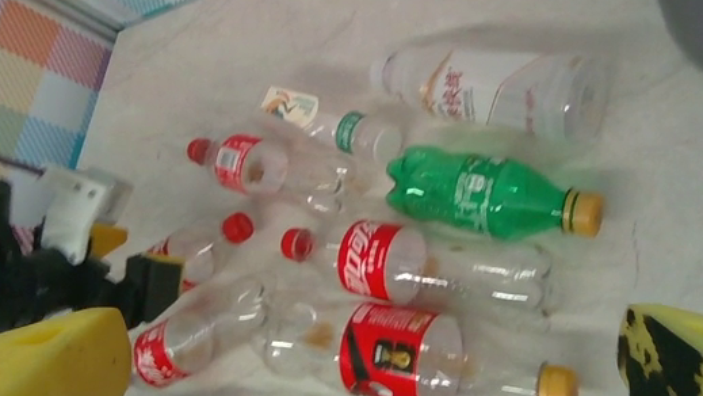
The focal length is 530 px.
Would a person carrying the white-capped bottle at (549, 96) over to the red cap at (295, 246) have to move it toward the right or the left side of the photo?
left
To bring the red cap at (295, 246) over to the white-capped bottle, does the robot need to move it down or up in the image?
up
